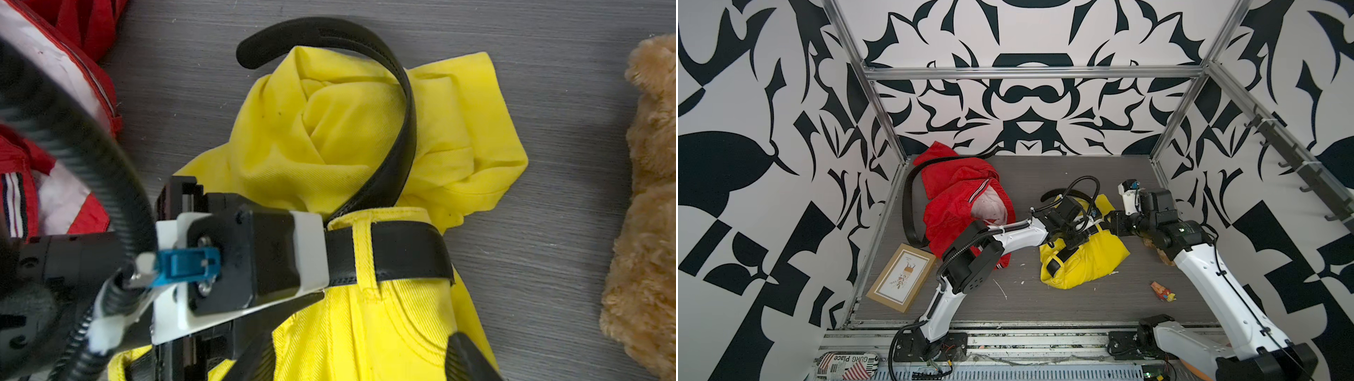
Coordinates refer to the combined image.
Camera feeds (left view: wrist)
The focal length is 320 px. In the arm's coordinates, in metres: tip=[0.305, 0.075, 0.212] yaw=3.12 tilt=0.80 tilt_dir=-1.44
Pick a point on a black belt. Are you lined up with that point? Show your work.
Black belt: at (394, 253)
Going straight down, the gripper lands at: (392, 316)
Error right in the image: about 0.003 m
Error up in the image: about 0.032 m
Image right, in the arm's axes = (cos(yaw), sin(yaw)) = (cos(3.12), sin(3.12)) = (-1.000, 0.022)
Image up, in the arm's axes = (-sin(yaw), cos(yaw)) = (-0.022, -1.000)
Move = error right * image right + error up * image up = 0.003 * (-1.000, 0.022) + 0.032 * (-0.022, -1.000) = (-0.004, -0.032) m
Target = tip + move = (0.305, 0.075) + (-0.004, -0.032) = (0.301, 0.043) m
Length of the move = sqrt((-0.004)^2 + (-0.032)^2) = 0.032 m
Lined up (within 0.02 m)? 0.032 >= 0.02, so no
